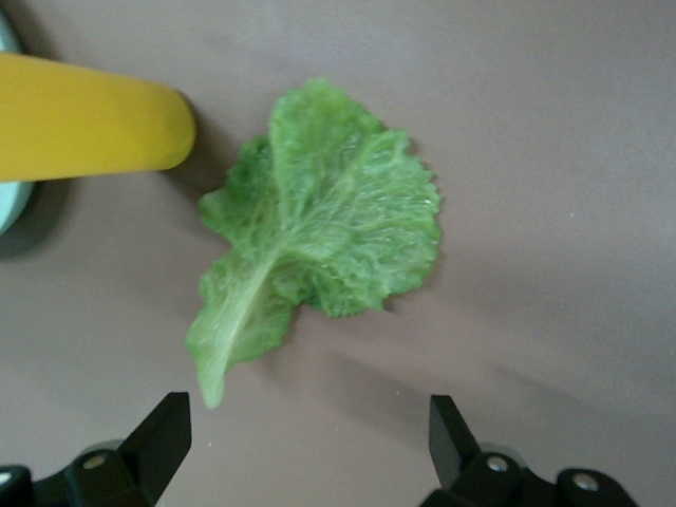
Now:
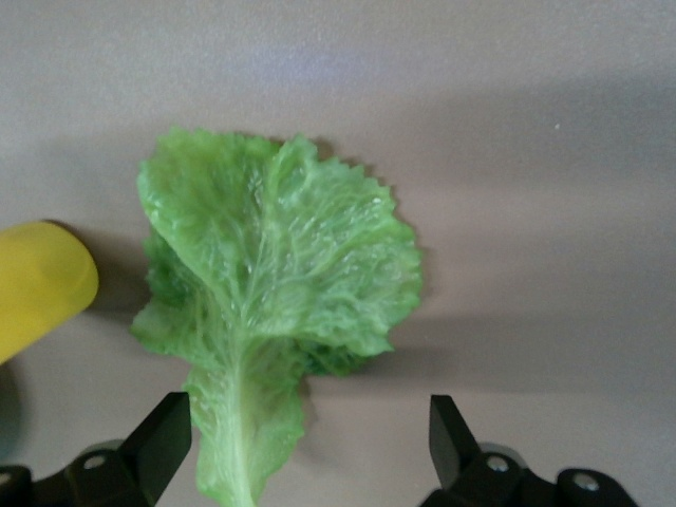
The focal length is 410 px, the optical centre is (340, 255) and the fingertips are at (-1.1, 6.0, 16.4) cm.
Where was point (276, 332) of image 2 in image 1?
[311, 255]
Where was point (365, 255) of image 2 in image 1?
[399, 235]
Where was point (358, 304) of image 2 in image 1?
[377, 266]
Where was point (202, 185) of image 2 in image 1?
[316, 126]
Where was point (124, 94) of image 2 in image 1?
[292, 35]
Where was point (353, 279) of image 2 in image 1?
[382, 247]
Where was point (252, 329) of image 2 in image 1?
[294, 245]
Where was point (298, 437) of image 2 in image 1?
[273, 345]
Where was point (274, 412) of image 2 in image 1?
[268, 316]
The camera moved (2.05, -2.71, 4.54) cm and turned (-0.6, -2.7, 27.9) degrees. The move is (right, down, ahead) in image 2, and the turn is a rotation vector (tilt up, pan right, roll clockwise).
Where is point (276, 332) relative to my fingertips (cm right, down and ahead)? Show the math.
Match in image 1: (311, 255)
Lens distortion: small
With the camera's turn undone = (311, 255) rotated by (0.6, 2.7, -27.9) degrees = (332, 260)
Parallax in y = 260 - 332 = -72 px
Pixels from centre = 260 - 255 = 5 px
Depth = (focal length * move down - pixels from centre * move ahead) / parallax = (410 * (-2.71) - 5 * 4.54) / (-72) = (-1111.1 - 22.7) / (-72) = -1133.8 / (-72) = 15.7 cm
Right of the camera = (x - centre x) * depth / focal length = (276 - 340) * 15.7 / 410 = -2.5 cm
Down from the camera = (y - centre y) * depth / focal length = (332 - 255) * 15.7 / 410 = 2.9 cm
From the fingertips = (right, down, depth) - fingertips = (-2.5, 2.9, 15.7) - (-1.1, 6.0, 16.4) = (-1.4, -3.1, -0.7) cm
Would closing now pinch that exact spot? no
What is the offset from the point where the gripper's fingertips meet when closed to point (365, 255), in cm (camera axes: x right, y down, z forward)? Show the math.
Match in image 1: (399, 235)
Lens distortion: small
With the camera's turn undone = (399, 235) rotated by (0.6, 2.7, -27.9) degrees = (401, 201)
Parallax in y = 201 - 255 = -54 px
Pixels from centre = 201 - 255 = -54 px
Depth = (focal length * move down - pixels from centre * move ahead) / parallax = (410 * (-2.71) - (-54) * 4.54) / (-54) = (-1111.1 - (-245.16)) / (-54) = -865.94 / (-54) = 16.0 cm
Right of the camera = (x - centre x) * depth / focal length = (365 - 340) * 16.0 / 410 = 1.0 cm
Down from the camera = (y - centre y) * depth / focal length = (255 - 255) * 16.0 / 410 = 0.0 cm
From the fingertips = (right, down, depth) - fingertips = (1.0, 0.0, 16.0) - (-1.1, 6.0, 16.4) = (2.1, -6.0, -0.4) cm
Would closing now pinch that exact spot? no
